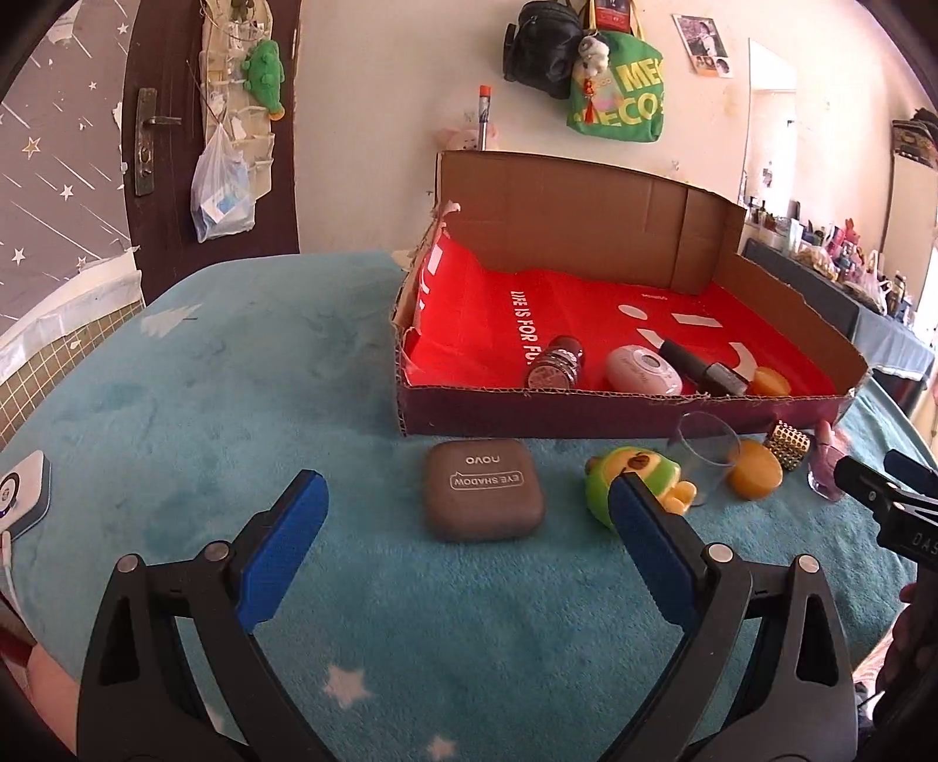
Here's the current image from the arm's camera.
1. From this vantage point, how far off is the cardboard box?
14.0 inches
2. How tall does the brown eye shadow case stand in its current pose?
0.7 inches
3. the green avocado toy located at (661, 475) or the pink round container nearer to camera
The green avocado toy
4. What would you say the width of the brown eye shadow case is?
1.8 inches
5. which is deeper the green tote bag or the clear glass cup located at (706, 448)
The green tote bag
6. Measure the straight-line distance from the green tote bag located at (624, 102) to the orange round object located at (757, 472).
44.3 inches
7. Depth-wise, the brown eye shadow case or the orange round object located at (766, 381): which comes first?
The brown eye shadow case
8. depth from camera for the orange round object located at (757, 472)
5.6 inches
